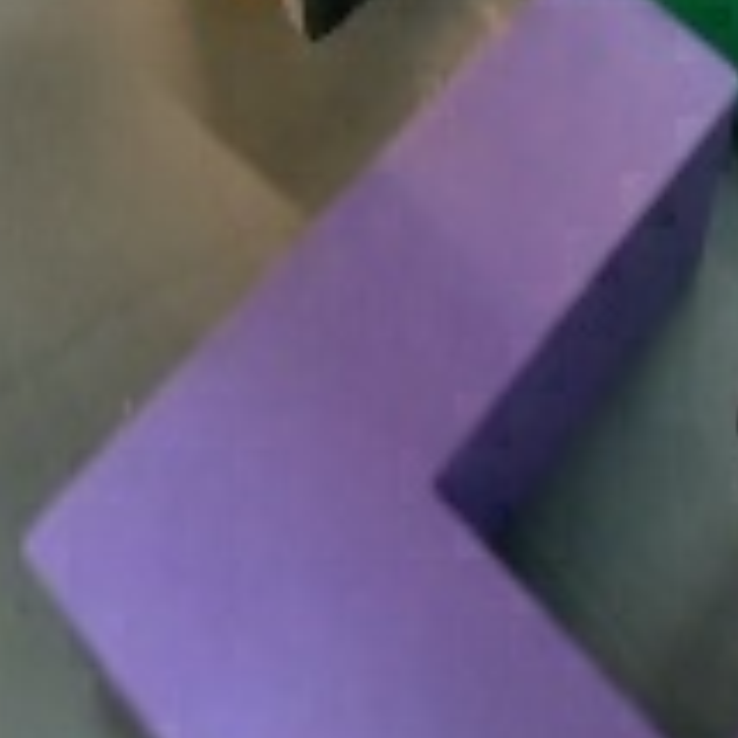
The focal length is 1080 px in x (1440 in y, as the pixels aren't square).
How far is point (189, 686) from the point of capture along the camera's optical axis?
0.377 ft

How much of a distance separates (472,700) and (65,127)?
11.4cm

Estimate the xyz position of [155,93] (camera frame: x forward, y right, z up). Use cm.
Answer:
(19.1, -3.6, 3.6)

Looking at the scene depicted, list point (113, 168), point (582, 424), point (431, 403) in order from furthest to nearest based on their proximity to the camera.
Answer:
point (113, 168)
point (582, 424)
point (431, 403)

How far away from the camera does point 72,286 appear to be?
17.5 centimetres

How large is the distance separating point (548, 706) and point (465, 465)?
0.086 feet

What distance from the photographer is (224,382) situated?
0.130m

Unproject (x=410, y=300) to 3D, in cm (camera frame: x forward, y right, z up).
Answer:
(13.3, 0.5, 0.6)

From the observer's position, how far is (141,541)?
122 millimetres

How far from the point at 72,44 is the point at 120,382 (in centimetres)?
5.5

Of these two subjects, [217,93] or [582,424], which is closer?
[582,424]

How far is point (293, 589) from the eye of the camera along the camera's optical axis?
4.67 inches

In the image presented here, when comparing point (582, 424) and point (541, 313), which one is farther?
point (582, 424)

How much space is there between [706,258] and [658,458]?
3.0 centimetres

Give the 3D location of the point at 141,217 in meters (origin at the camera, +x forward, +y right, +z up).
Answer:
(0.180, -0.036, 0.018)

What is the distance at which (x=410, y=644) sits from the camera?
11.5 centimetres

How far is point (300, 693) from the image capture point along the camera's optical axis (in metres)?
0.114

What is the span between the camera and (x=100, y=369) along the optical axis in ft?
0.553

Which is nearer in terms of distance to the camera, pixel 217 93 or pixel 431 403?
pixel 431 403

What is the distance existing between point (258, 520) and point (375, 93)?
0.083 m

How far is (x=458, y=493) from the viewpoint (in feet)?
0.432

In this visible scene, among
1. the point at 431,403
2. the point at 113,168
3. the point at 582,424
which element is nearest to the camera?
the point at 431,403

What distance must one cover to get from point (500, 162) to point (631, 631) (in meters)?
0.051
